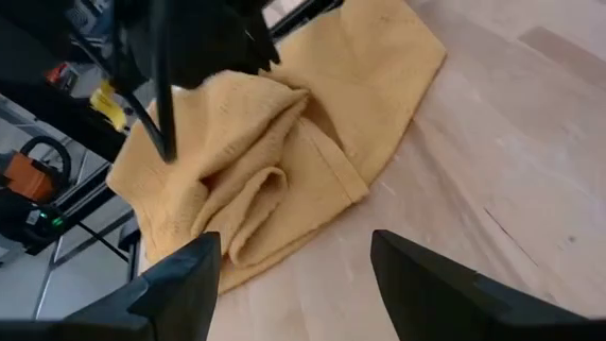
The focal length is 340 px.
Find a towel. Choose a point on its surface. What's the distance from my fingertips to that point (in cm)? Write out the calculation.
Where the fingertips would meet: pixel (300, 250), depth: about 10.9 cm
Towel: pixel (277, 182), depth: about 28.8 cm
Forward = object depth - fingertip depth = 28.8 - 10.9 = 17.9 cm
Right of the fingertips: about -0.2 cm
Down from the fingertips: about -2.7 cm
Total distance = sqrt(forward^2 + right^2 + down^2) = sqrt(17.9^2 + (-0.2)^2 + (-2.7)^2) = 18.1 cm
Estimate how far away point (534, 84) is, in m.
0.221
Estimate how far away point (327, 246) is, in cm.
25.2
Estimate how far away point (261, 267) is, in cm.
27.3
